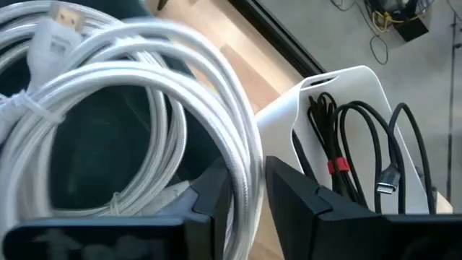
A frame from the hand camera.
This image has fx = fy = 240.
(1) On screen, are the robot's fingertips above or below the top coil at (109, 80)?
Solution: The robot's fingertips appear below the top coil at (109, 80) in the frame.
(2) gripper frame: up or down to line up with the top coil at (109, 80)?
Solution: The gripper should go up.
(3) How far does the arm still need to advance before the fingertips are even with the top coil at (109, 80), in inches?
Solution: Close to 0.6 in.
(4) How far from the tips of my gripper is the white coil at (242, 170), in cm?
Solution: Looks like 0.9 cm.
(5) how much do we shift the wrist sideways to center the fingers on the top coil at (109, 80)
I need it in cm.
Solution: My estimate is 6.7 cm left.
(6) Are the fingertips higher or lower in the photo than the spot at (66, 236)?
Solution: In the photo, the fingertips appear higher than the spot at (66, 236).
